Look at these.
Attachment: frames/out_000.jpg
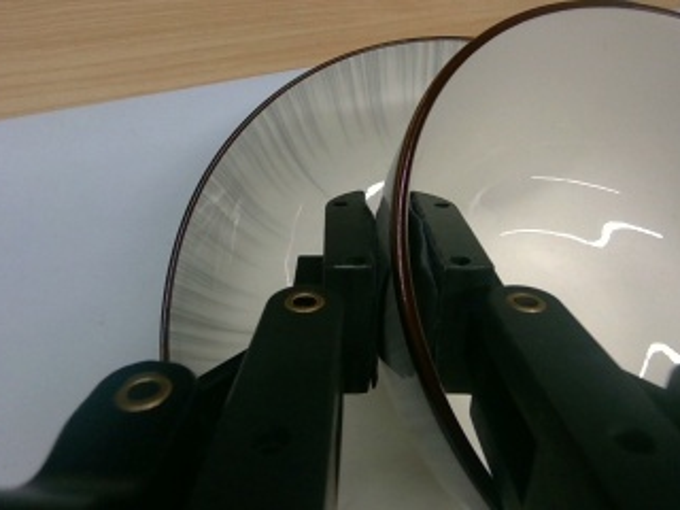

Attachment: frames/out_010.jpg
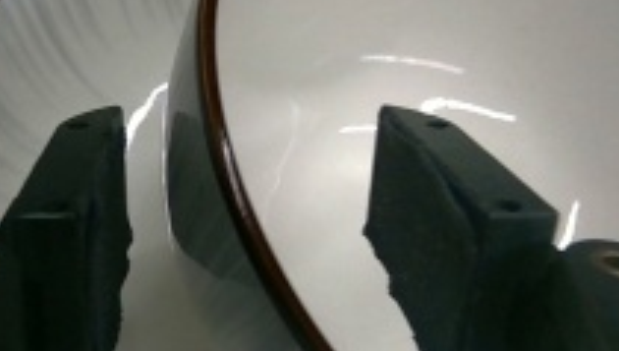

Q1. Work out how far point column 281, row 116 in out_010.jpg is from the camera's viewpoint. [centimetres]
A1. 15.3 centimetres

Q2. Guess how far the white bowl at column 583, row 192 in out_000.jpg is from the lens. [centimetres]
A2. 16.4 centimetres

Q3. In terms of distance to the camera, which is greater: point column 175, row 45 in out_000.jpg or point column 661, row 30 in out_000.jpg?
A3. point column 175, row 45 in out_000.jpg

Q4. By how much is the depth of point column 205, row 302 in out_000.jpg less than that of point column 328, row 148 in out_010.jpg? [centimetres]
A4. 4.8 centimetres

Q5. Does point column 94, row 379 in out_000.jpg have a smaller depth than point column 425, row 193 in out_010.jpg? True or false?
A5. false

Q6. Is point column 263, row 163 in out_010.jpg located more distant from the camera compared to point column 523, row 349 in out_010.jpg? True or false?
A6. true

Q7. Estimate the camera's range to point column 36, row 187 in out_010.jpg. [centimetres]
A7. 7.6 centimetres

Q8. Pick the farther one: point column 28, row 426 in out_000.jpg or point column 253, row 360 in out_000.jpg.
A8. point column 28, row 426 in out_000.jpg

